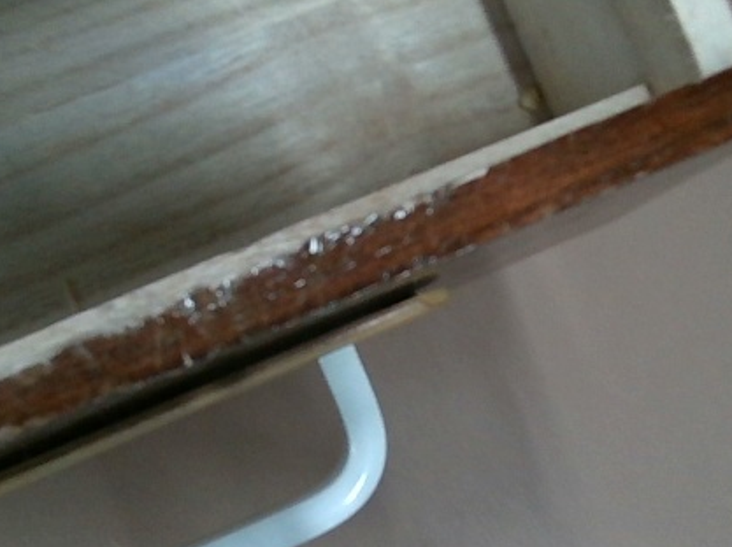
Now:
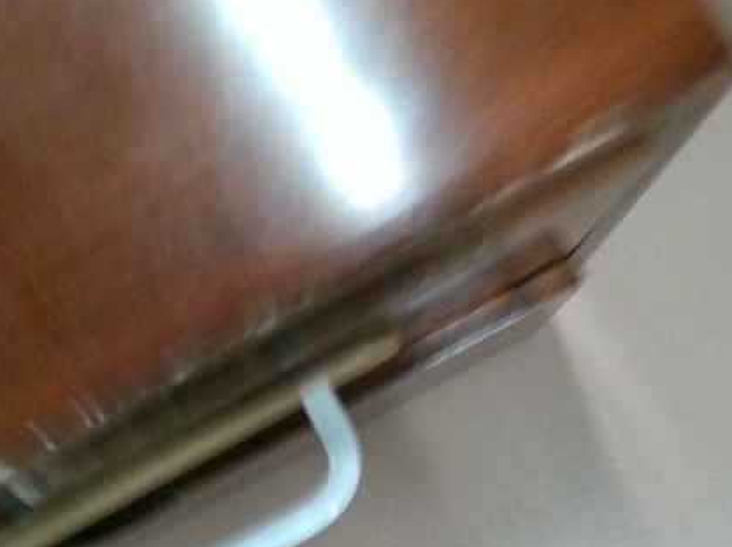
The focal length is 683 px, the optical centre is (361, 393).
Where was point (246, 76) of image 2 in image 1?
out of view
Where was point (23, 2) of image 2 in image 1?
out of view
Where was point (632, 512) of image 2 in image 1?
[528, 365]
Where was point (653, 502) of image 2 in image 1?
[550, 356]
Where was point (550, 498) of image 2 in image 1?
[445, 345]
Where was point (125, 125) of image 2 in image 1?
out of view
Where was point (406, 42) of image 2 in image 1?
out of view
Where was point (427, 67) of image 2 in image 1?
out of view
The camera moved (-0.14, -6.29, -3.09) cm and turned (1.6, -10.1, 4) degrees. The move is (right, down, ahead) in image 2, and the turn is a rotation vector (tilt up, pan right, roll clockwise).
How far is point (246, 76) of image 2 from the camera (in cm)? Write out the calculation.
Match in image 1: out of view, so can't triangulate
Depth ~ 10.9 cm
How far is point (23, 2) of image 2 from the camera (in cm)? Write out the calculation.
Match in image 1: out of view, so can't triangulate
Depth ~ 11.3 cm
